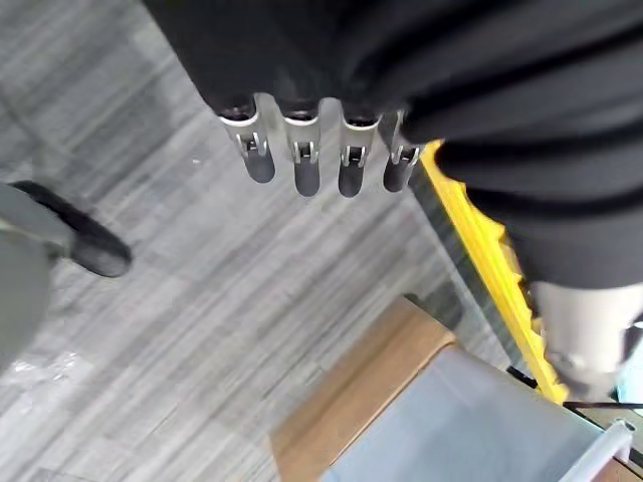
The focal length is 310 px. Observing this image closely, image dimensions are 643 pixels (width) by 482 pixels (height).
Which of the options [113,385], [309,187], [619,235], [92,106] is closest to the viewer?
[619,235]

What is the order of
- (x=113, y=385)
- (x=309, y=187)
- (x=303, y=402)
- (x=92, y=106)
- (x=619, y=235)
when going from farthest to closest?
(x=303, y=402) → (x=113, y=385) → (x=92, y=106) → (x=309, y=187) → (x=619, y=235)

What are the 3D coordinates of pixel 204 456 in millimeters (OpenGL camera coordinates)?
(-263, -419, -671)

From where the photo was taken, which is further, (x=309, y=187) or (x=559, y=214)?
(x=309, y=187)

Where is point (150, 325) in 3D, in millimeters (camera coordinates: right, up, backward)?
(-319, -118, -565)

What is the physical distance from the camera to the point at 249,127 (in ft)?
0.391

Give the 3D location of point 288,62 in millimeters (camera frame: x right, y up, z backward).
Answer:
(-8, 42, -67)

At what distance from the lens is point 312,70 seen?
0.067m

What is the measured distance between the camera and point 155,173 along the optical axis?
0.500 meters

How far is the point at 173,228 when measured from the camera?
53.5 cm

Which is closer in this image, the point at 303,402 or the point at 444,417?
the point at 444,417

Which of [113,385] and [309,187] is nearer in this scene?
[309,187]

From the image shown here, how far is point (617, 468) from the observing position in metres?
0.383

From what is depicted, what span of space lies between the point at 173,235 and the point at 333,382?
0.464 meters

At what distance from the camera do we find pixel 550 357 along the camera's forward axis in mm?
142

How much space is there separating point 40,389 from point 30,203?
324mm

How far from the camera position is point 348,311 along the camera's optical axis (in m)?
0.704

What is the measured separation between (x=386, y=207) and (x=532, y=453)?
470 mm

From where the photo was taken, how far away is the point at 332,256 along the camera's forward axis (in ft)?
2.142

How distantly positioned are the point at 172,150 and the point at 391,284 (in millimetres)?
512

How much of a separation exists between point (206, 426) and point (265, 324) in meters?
0.246

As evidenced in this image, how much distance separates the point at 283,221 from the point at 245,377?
334 millimetres

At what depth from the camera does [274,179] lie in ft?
1.863
